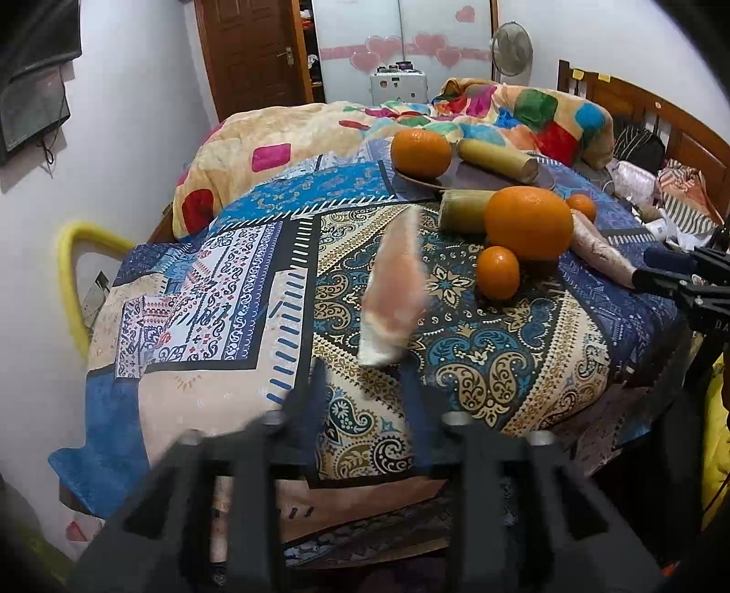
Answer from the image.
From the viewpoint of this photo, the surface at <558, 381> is 4.7 in away.
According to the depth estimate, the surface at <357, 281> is 7.7 in from the camera.
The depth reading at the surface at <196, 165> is 22.3 in.
